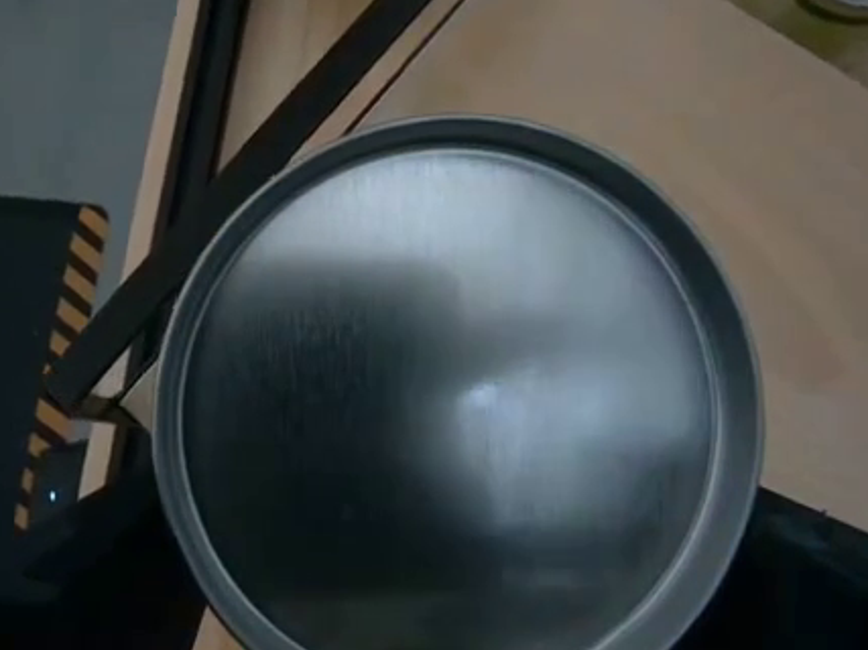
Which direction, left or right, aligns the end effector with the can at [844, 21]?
Right

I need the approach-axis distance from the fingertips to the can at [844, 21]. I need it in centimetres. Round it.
17 centimetres

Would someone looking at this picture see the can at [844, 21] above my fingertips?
Yes

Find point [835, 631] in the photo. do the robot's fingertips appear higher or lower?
Higher

